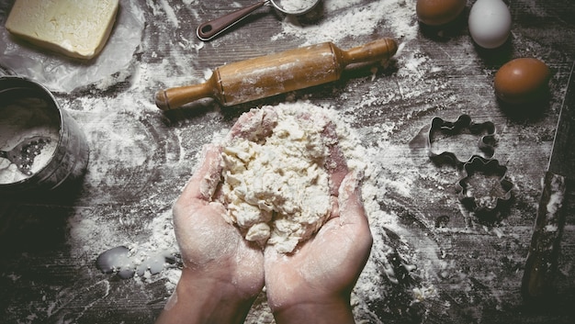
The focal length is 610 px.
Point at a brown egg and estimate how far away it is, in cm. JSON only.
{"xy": [522, 81], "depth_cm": 60.0}
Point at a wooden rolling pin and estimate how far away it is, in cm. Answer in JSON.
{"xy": [276, 73], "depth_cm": 61.1}
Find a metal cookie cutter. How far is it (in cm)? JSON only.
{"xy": [460, 140], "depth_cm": 64.0}
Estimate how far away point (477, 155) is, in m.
0.625
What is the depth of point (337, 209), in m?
0.577
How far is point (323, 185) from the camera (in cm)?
58.1
